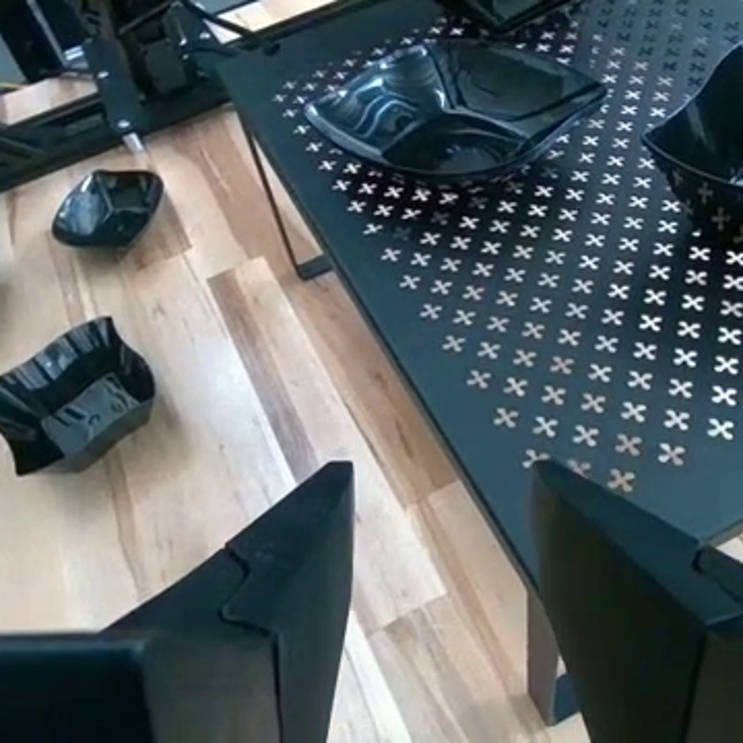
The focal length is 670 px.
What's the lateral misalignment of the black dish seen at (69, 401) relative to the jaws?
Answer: 206 millimeters left.
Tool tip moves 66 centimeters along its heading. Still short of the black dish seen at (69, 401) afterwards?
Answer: no
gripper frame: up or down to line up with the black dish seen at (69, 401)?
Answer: Down.
